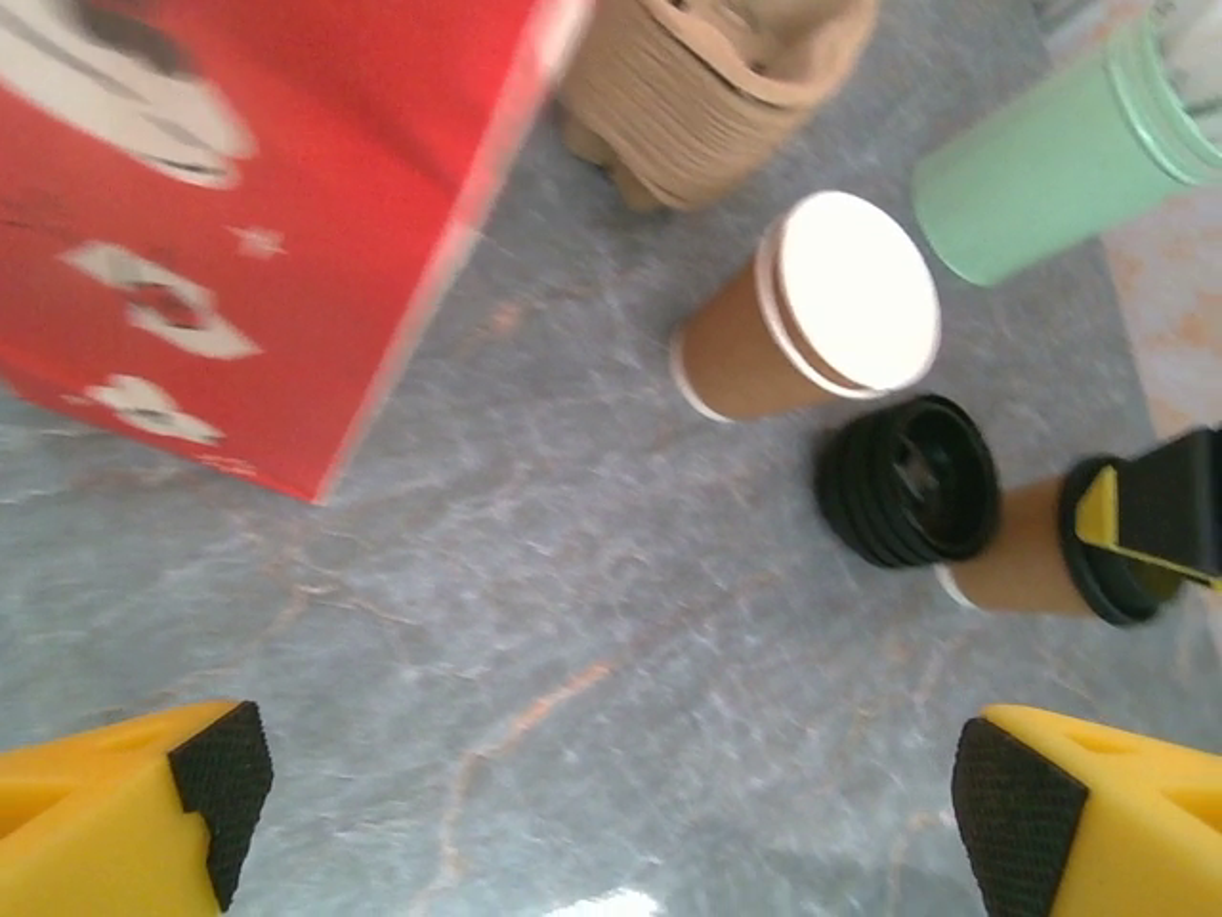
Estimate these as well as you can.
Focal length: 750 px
Operator: Can you estimate how wide the cup near [829, 316] actually is (centimetres)? Digits only.
Robot: 7.7
Operator: How long does the cup near [829, 316] measure from end to end (centimetres)? Digits only.
Robot: 11.8
Operator: How much is the distance from the cup near [829, 316] to the lid near [860, 287] (centimetres)? Digits only.
Robot: 2.6
